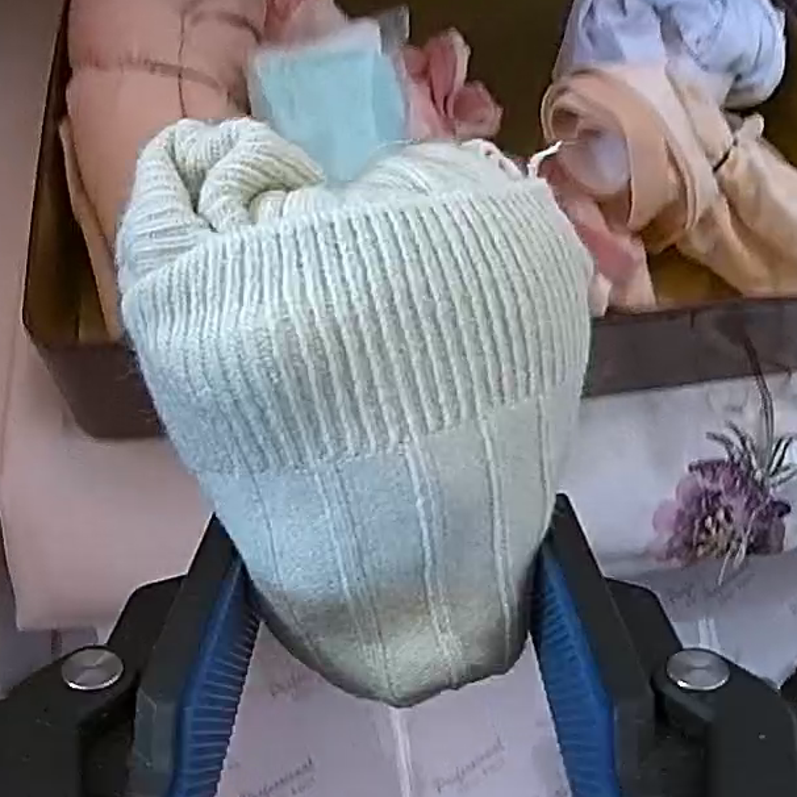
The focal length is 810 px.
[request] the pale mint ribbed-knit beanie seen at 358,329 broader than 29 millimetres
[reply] Yep
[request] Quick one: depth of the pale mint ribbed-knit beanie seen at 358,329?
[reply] About 8.3 centimetres
